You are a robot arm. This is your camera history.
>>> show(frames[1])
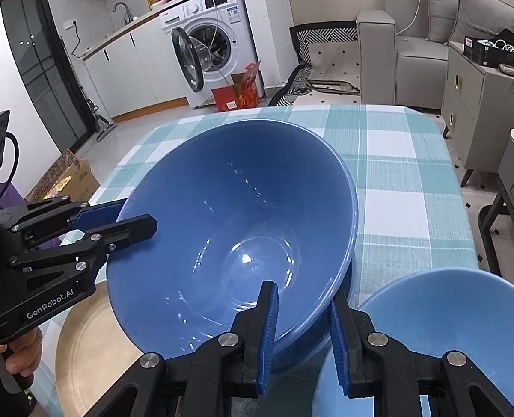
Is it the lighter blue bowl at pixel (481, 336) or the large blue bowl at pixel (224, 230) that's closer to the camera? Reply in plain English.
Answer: Of the lighter blue bowl at pixel (481, 336) and the large blue bowl at pixel (224, 230), the lower depth value goes to the lighter blue bowl.
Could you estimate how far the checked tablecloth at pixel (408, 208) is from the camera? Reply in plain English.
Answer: The depth at the checked tablecloth at pixel (408, 208) is 10.9 inches.
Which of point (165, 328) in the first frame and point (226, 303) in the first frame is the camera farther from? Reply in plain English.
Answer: Between point (165, 328) in the first frame and point (226, 303) in the first frame, the greater distance from the camera belongs to point (226, 303) in the first frame.
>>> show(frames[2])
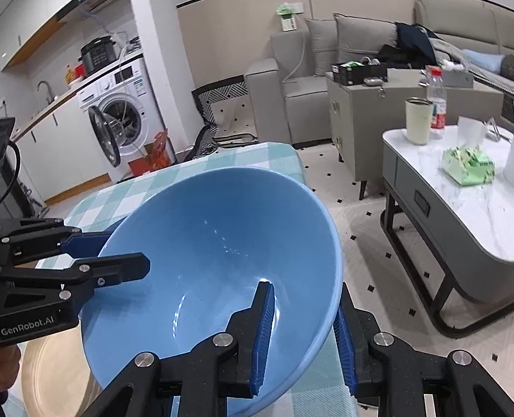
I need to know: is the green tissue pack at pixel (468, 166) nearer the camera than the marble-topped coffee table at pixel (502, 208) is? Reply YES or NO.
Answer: NO.
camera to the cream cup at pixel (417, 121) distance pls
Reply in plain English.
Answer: The depth at the cream cup at pixel (417, 121) is 23.9 inches.
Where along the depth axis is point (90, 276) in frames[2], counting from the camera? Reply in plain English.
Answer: The z-distance from the camera to point (90, 276) in frames[2] is 5.1 inches.
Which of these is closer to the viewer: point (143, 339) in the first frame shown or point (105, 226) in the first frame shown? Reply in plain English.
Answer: Of point (143, 339) in the first frame shown and point (105, 226) in the first frame shown, the shallower in depth is point (143, 339) in the first frame shown.
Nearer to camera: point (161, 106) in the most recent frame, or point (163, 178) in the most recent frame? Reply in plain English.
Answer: In the depth comparison of point (161, 106) in the most recent frame and point (163, 178) in the most recent frame, the closer one is point (163, 178) in the most recent frame.
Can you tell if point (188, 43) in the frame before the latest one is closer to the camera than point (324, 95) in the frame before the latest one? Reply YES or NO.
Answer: YES.
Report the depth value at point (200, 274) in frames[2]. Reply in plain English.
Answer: Relative to the camera, point (200, 274) in frames[2] sits at a depth of 8.0 inches.
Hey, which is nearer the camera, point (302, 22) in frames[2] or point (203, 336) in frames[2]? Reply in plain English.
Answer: From the camera's viewpoint, the closer of point (302, 22) in frames[2] and point (203, 336) in frames[2] is point (203, 336) in frames[2].
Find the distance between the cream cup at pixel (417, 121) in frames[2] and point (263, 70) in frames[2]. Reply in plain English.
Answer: The distance from the cream cup at pixel (417, 121) in frames[2] to point (263, 70) in frames[2] is 38.0 inches.
